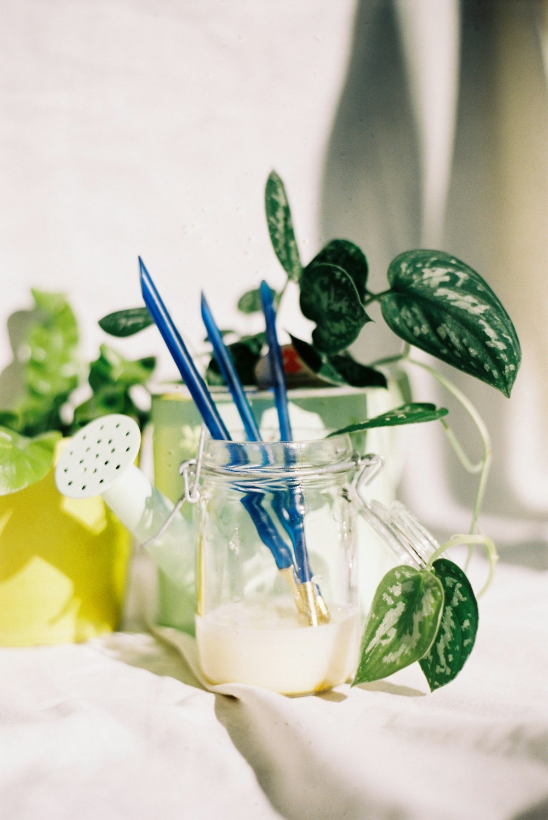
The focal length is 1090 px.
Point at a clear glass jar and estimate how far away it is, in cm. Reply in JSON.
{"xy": [264, 568], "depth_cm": 57.7}
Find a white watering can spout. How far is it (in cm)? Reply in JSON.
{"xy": [125, 490], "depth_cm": 57.4}
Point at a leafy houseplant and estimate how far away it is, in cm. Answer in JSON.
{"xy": [420, 323], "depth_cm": 55.0}
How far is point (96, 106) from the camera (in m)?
0.70
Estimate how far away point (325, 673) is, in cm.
54.9
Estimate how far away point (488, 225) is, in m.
0.72
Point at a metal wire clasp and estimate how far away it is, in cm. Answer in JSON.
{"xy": [188, 491], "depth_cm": 56.3}
